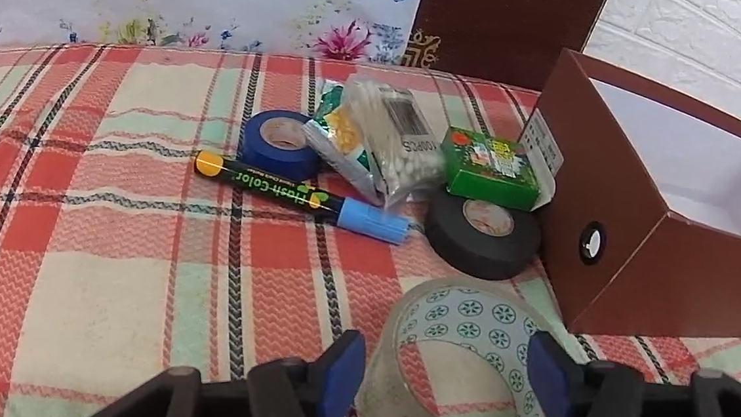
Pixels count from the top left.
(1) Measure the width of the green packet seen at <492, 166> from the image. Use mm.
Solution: I'd put it at 63 mm.
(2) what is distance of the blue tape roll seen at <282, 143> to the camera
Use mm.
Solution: 290 mm.
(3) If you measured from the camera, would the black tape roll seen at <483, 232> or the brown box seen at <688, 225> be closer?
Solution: The brown box is nearer.
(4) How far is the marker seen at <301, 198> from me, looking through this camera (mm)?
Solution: Depth: 270 mm.
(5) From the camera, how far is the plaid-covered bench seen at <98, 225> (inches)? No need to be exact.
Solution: 8 in or so.
